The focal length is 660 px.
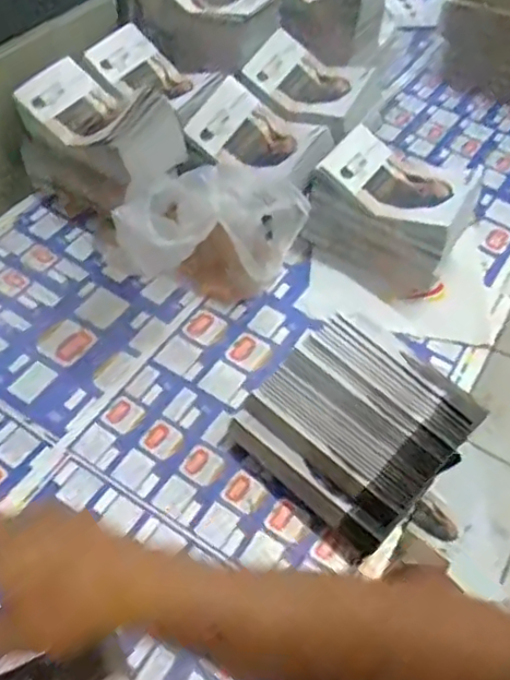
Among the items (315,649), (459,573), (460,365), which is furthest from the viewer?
(459,573)

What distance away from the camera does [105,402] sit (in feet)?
2.240

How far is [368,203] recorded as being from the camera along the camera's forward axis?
0.790 meters

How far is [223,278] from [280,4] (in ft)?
1.587

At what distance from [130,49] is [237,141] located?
217 millimetres

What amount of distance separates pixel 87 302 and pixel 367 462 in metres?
0.361

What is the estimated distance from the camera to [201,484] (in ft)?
2.099

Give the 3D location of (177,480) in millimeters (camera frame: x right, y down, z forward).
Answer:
(-75, 136, 639)

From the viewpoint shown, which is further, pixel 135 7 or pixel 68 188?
pixel 135 7

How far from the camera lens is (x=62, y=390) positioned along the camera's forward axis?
68.6 centimetres

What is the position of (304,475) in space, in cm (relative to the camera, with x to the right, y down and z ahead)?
(4.6, 12.7, 62.4)

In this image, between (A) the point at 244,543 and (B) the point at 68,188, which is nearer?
(A) the point at 244,543

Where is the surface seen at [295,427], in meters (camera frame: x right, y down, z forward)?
(0.039, 0.085, 0.644)

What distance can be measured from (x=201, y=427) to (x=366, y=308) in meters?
0.259

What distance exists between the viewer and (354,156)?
0.815m

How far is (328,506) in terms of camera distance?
24.20 inches

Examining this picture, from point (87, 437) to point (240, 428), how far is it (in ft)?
0.504

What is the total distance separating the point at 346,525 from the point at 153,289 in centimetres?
35.4

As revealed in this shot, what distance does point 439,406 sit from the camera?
0.647 metres

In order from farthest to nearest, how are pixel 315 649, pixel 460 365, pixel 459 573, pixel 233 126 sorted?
pixel 459 573 → pixel 233 126 → pixel 460 365 → pixel 315 649

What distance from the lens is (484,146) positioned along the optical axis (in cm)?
104.8

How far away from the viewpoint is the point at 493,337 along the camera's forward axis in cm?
81.5
